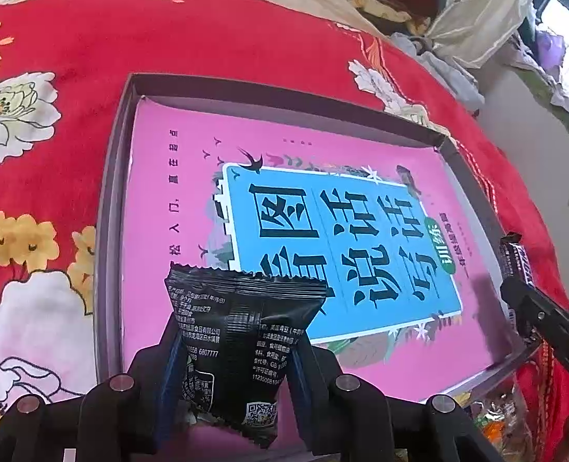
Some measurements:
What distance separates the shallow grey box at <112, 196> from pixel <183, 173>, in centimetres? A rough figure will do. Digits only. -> 5
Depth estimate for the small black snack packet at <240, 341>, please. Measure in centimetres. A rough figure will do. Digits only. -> 10
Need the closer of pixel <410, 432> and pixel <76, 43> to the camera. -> pixel <410, 432>
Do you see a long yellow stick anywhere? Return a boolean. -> false
